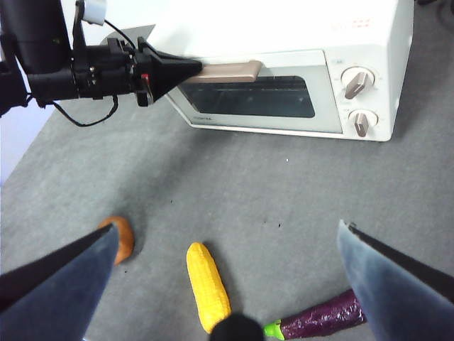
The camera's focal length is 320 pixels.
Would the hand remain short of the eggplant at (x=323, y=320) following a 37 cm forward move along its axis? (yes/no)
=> No
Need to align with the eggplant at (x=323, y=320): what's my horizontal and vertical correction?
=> Shift it 10.8 cm right and 23.2 cm down.
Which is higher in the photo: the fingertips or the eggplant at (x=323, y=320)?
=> The fingertips are higher in the photo.
